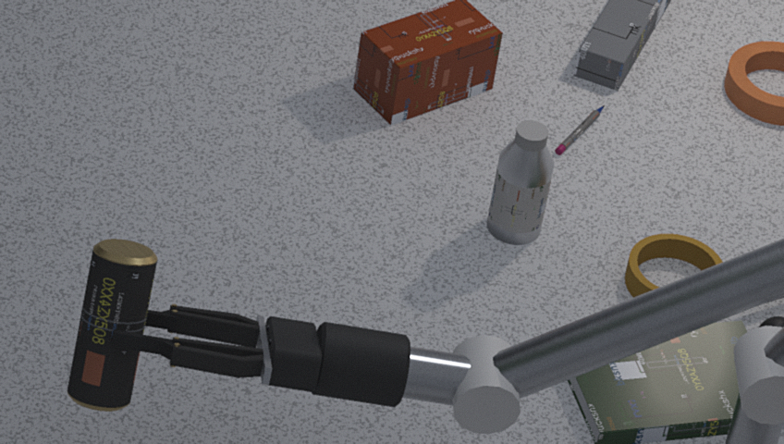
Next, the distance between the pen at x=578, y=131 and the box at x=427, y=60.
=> About 17 cm.
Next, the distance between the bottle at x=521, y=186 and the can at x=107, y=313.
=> About 51 cm.
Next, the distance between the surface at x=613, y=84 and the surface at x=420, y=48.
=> About 22 cm.
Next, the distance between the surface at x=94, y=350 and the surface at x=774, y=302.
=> About 71 cm.
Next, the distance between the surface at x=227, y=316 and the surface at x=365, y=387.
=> About 14 cm.
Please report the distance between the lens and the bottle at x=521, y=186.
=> Its depth is about 276 cm.
